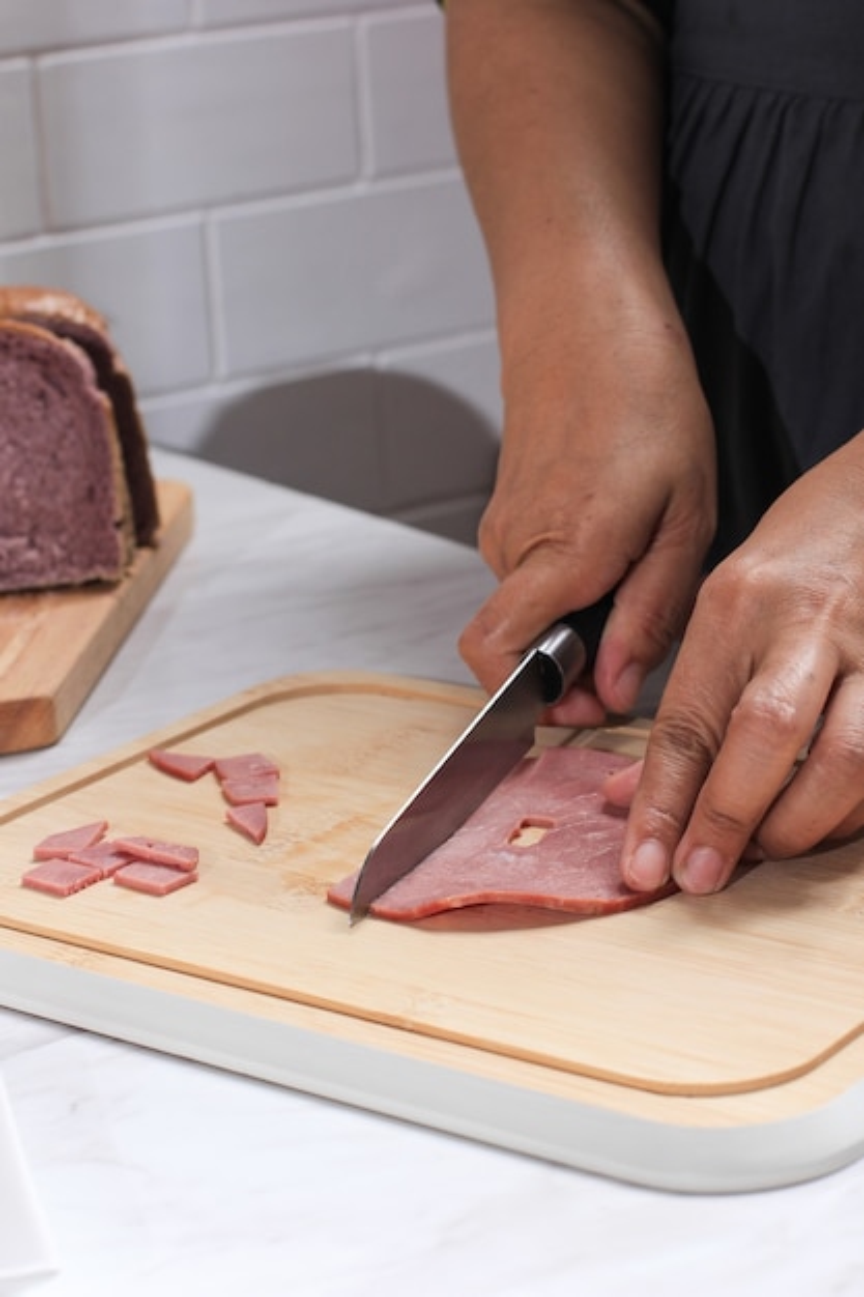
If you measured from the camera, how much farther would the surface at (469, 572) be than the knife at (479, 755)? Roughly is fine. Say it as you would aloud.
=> Two hundred fifty-three millimetres
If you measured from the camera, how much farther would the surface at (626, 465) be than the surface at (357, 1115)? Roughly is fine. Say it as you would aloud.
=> One hundred ninety-four millimetres
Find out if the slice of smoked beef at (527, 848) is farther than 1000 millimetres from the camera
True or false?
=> False
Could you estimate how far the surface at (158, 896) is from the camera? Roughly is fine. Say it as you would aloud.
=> Eight hundred twenty-seven millimetres
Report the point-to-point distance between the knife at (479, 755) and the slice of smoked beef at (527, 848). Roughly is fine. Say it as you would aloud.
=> Forty-nine millimetres
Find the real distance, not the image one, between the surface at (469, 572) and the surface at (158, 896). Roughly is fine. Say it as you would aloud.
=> Three hundred thirty-three millimetres
